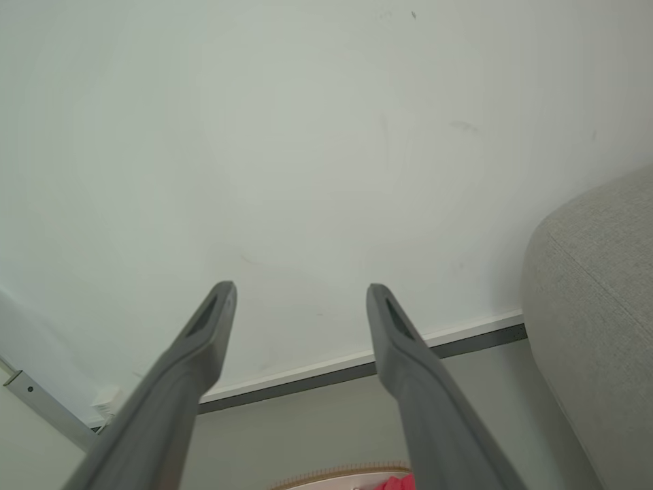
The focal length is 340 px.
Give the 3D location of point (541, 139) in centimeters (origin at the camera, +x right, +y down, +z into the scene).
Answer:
(30.5, -15.0, 50.0)

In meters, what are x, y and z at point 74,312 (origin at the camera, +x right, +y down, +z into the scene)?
(-0.611, 0.162, 0.748)

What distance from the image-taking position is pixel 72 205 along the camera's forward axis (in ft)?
2.02

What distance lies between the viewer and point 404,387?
0.08 metres

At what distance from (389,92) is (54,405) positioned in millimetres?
970

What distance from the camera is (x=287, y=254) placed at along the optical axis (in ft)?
2.04

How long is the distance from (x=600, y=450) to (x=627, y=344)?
12.3 cm

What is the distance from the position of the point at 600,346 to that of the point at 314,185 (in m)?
0.42

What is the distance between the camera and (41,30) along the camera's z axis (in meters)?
0.48

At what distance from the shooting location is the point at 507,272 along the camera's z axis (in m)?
0.60

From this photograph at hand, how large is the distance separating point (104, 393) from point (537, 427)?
104.2 cm

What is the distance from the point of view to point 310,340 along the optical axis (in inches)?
28.28

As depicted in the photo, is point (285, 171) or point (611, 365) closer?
point (611, 365)

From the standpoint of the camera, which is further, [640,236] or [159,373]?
[640,236]

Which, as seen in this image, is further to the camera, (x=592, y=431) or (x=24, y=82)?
(x=24, y=82)

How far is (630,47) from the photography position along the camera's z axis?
0.44 m

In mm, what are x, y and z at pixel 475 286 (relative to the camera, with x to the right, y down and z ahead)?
(272, 76, 621)

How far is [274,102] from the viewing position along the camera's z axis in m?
0.51

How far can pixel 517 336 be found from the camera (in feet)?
2.14

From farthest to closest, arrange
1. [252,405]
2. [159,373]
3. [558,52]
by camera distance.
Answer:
[252,405], [558,52], [159,373]

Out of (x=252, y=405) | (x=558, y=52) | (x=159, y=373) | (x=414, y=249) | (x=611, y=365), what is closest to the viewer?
(x=159, y=373)

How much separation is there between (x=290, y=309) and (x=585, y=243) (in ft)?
1.63

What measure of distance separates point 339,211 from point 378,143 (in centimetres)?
12.3
